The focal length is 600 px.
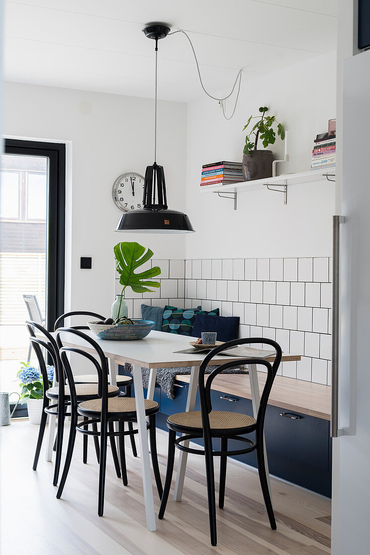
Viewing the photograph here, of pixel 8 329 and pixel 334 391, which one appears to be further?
pixel 8 329

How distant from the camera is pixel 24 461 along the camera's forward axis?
3.71 metres

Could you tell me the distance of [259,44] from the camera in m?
3.83

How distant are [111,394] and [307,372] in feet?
4.44

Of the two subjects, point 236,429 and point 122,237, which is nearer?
point 236,429

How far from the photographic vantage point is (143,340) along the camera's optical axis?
3.62 meters

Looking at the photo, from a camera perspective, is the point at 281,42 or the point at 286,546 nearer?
the point at 286,546

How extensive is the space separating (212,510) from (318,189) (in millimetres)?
2230

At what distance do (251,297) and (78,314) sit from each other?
130 centimetres

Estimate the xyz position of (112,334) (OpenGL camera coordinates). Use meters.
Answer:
(-0.42, -0.33, -3.51)

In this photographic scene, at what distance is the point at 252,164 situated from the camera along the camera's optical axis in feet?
14.0

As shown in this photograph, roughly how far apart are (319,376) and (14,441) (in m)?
2.12

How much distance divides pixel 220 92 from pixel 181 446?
313 cm

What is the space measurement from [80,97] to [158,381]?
2403 mm

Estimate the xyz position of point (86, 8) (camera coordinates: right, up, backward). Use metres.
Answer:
(-0.54, 1.48, -3.31)

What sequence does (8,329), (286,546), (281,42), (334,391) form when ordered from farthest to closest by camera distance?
(8,329) > (281,42) > (286,546) > (334,391)

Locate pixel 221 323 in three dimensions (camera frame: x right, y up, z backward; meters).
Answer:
(0.28, -0.36, -4.67)

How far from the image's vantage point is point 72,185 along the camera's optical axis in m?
4.95

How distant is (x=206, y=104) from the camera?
201 inches

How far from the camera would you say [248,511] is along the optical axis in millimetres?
2957

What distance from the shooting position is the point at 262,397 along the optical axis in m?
2.74

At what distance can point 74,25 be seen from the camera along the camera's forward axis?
3.56 meters

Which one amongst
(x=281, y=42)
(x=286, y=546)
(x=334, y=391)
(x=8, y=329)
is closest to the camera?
(x=334, y=391)
